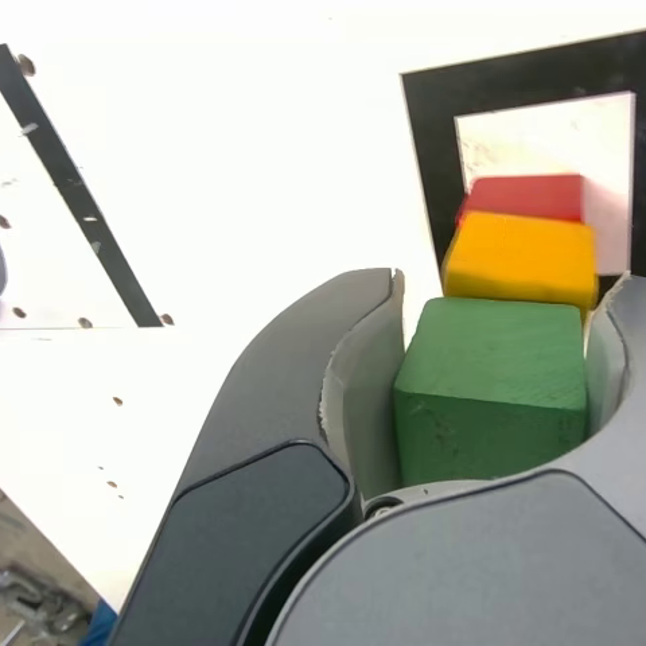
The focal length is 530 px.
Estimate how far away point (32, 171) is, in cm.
26.4
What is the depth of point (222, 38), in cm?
20.1
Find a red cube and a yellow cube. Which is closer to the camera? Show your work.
Red cube: at (522, 195), depth ≈ 18.3 cm
Yellow cube: at (522, 260), depth ≈ 14.0 cm
Comparison: 14.0 < 18.3
Answer: yellow cube
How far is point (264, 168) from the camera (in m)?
0.23
